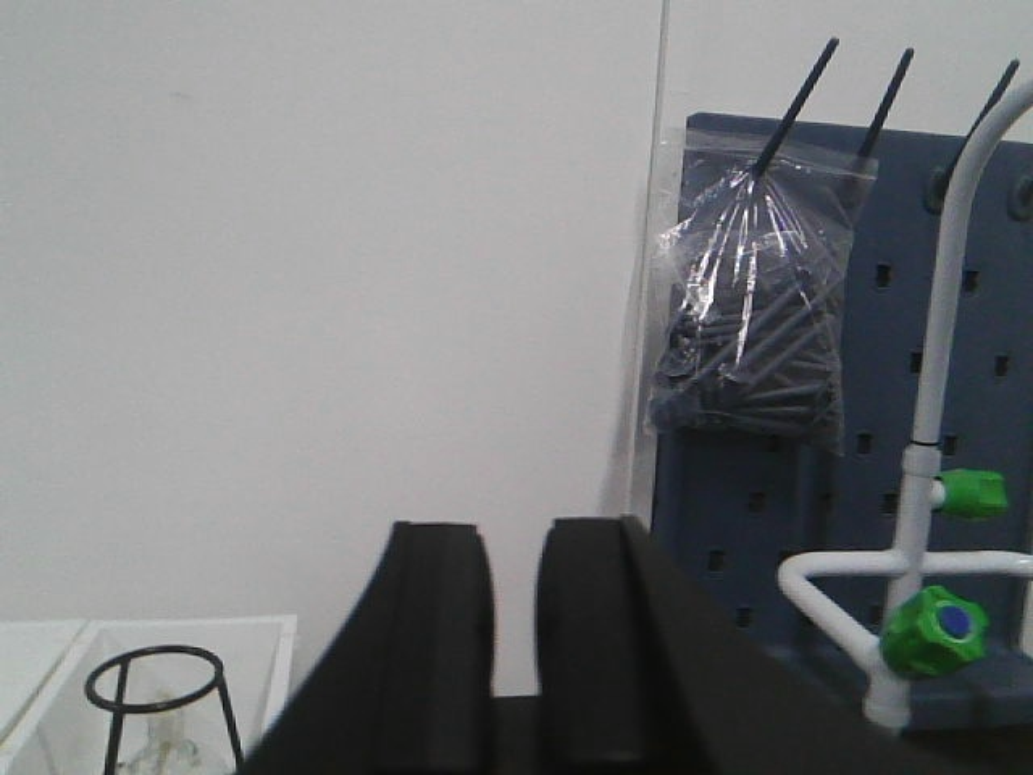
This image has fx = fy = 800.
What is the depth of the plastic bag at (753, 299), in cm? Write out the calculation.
True span ≈ 23.3 cm
Endpoints: (738, 429), (770, 166)
Span in pixels = √((770 - 738)² + (429 - 166)²) = 265 px
Depth = focal length · true span / span in pixels = 800 · 23.3 / 265 = 70.3 cm
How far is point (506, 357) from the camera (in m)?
0.721
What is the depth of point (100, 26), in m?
0.630
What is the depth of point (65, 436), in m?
0.663
